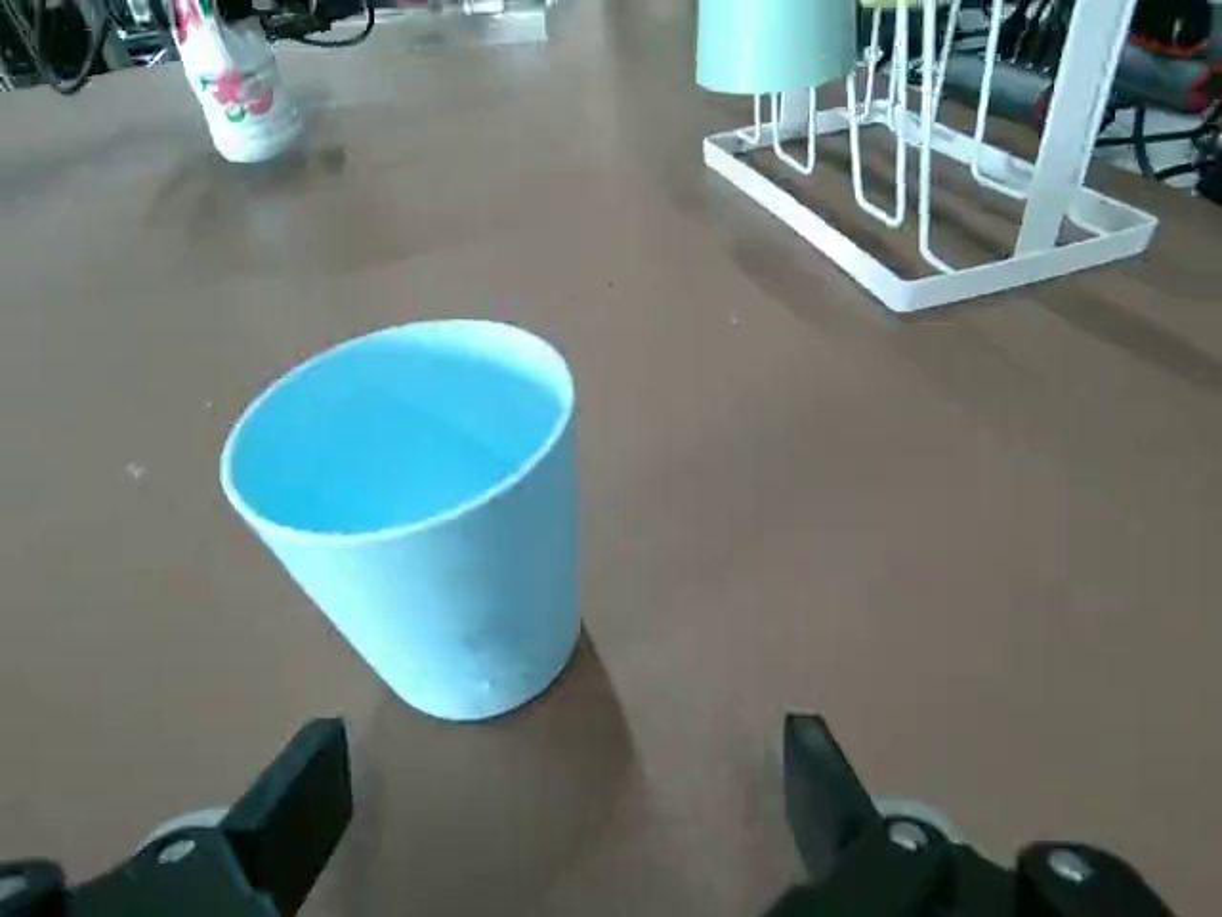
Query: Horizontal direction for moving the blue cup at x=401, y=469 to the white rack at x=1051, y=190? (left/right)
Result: Right.
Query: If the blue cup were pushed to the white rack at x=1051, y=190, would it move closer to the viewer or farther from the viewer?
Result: Farther.
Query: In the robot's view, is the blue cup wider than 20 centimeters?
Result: No.
